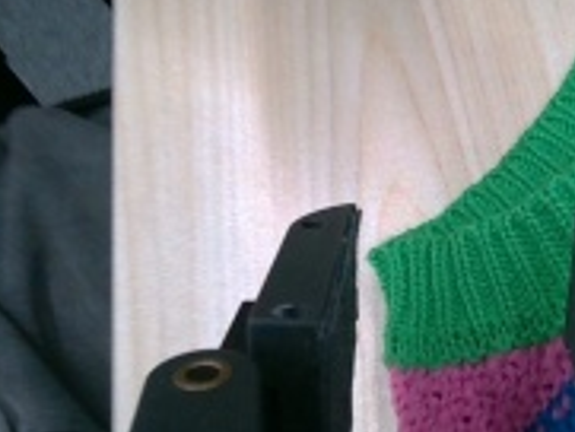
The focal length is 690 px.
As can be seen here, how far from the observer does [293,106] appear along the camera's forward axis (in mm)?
168

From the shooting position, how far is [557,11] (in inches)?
6.01

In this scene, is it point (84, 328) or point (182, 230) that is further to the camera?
point (84, 328)

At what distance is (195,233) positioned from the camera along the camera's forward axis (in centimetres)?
16.5

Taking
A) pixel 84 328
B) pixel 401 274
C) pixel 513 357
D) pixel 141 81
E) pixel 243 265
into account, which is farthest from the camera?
pixel 84 328

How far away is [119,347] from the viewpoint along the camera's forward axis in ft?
0.529

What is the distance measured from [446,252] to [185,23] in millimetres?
102

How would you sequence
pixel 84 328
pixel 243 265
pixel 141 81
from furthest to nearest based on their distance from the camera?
pixel 84 328 > pixel 141 81 > pixel 243 265

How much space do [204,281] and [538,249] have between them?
0.253 ft

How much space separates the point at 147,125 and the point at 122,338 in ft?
0.175

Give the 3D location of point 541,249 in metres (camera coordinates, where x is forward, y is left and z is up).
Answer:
(0.113, -0.043, -0.006)

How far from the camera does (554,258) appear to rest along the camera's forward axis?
0.110m

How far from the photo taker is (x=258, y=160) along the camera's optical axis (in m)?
0.166

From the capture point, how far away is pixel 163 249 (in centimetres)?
16.6

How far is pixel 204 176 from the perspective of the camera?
0.556ft

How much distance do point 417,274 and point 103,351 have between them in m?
0.183

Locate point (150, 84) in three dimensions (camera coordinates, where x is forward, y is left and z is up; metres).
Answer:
(0.185, 0.034, 0.034)

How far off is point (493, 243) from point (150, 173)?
0.296 feet

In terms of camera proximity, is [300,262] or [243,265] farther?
[243,265]

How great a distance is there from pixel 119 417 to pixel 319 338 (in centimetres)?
9.5

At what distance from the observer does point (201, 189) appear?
0.169 metres

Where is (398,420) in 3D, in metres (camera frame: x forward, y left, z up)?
(0.113, -0.019, -0.034)

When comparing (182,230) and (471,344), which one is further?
(182,230)
